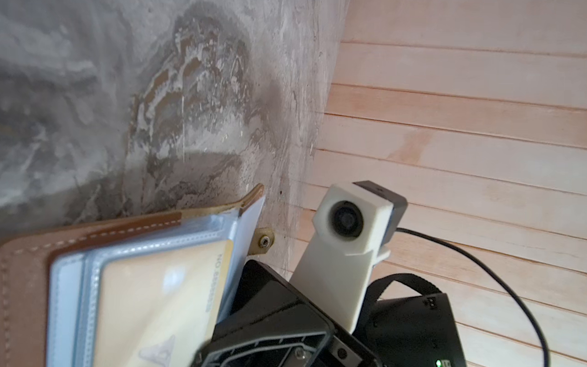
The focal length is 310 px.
(1) How far is the point at (452,53) from the point at (328,343)? I need it in cm. Number only.
Solution: 60.8
(2) Give me the depth of the point at (3,305). I need it in cm. Number only.
Solution: 5.4
(3) Find the distance between the point at (215,272) and the camera. I need it in cm. Number only.
Solution: 12.0
(4) The point at (217,28) and the point at (452,53): which of them is farther from the lens?
Solution: point at (452,53)
(5) Say which is more distant from the camera: the point at (204,102) or the point at (328,343).
Solution: point at (328,343)
(6) The point at (118,116) is less than 5 cm from camera, true?
Solution: No.
